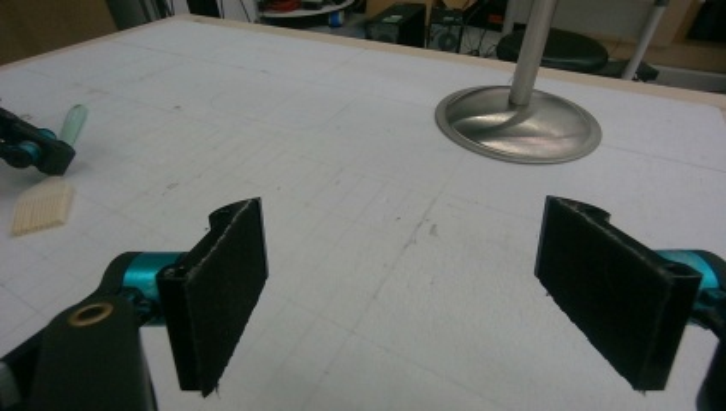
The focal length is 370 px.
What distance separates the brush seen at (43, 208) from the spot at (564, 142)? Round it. Around 16 in.
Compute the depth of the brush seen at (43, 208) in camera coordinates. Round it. Around 11 in.
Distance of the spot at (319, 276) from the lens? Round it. Around 8 in.
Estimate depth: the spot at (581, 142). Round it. Around 12 in.
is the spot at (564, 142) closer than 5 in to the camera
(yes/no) No.
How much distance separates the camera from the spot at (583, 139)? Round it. Around 12 in.
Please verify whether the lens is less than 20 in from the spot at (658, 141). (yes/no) Yes.
